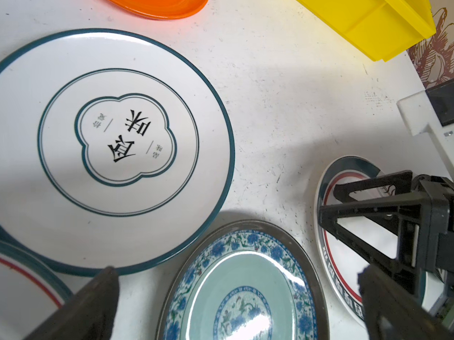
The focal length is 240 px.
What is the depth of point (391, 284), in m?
0.081
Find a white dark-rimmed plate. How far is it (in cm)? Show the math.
Location: (98, 147)
Endpoints: (38, 255), (158, 42)
Span in pixels = sqrt((158 - 38)^2 + (255 - 42)^2) = 244 px
Physical span: about 17.3 cm
Depth = focal length * physical span / span in pixels = 240 * 17.3 / 244 = 17.0 cm
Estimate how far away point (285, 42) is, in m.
0.355
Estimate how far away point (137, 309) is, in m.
0.167
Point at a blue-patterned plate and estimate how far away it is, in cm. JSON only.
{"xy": [245, 308], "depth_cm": 20.0}
